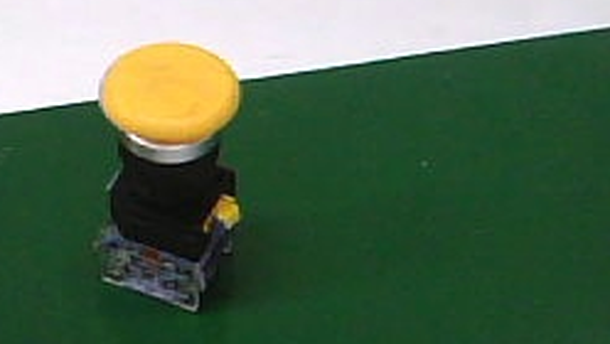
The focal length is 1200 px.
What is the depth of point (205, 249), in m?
0.346
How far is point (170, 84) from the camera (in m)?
0.311
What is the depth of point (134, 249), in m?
0.351
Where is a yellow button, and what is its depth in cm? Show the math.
Location: (173, 92)
Endpoints: (102, 93), (239, 93)
Span in the image = 239 - 102 = 137 px
Actual span: about 3.5 cm
Distance = focal length * actual span / span in the image = 1200 * 3.5 / 137 = 30.7 cm
